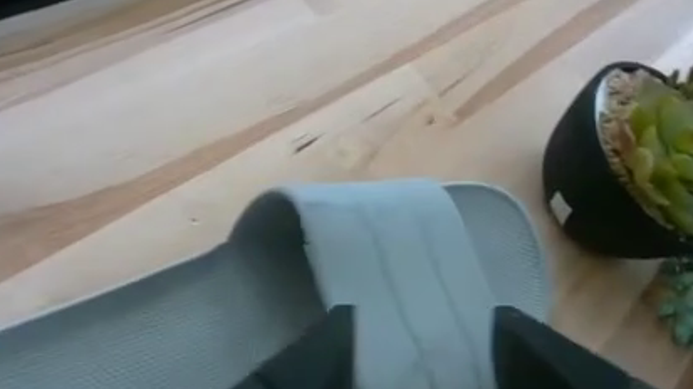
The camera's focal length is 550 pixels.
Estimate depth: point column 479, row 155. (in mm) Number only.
290
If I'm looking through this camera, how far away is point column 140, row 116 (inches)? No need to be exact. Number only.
9
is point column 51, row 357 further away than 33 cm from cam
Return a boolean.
False
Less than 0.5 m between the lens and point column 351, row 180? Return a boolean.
True
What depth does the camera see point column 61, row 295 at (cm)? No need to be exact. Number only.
19
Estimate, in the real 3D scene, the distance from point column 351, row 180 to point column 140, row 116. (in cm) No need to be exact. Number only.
9
